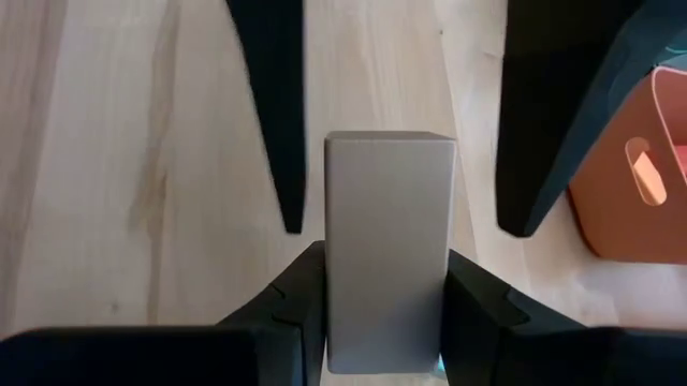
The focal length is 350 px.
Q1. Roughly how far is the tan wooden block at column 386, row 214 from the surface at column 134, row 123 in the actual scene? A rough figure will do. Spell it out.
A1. Fourteen centimetres

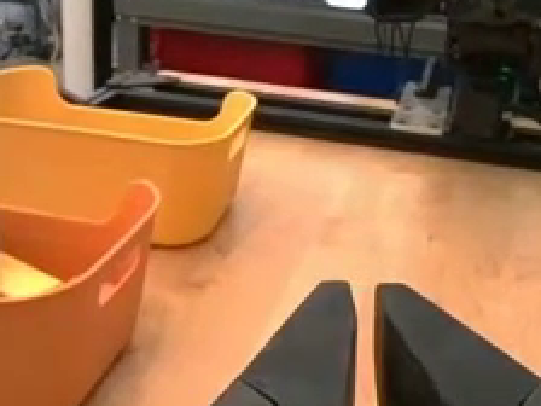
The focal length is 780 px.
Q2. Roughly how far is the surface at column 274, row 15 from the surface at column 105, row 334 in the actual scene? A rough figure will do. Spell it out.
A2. Two hundred twenty-two centimetres

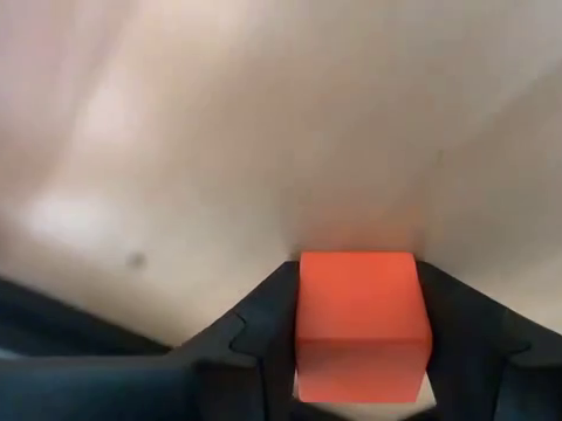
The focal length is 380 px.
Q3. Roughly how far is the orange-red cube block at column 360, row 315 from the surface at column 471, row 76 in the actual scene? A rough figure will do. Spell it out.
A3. Five centimetres

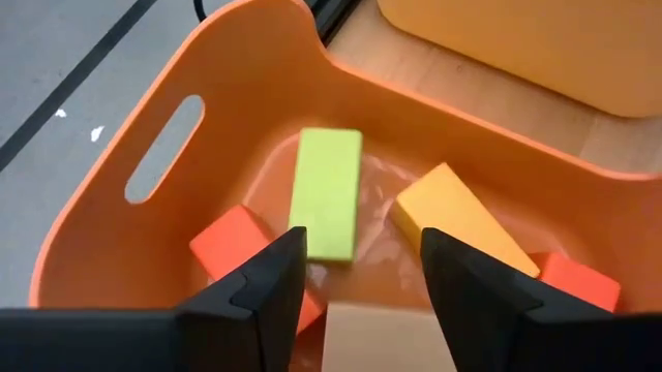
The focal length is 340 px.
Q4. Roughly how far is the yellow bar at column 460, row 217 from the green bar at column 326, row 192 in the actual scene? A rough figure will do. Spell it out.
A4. Six centimetres

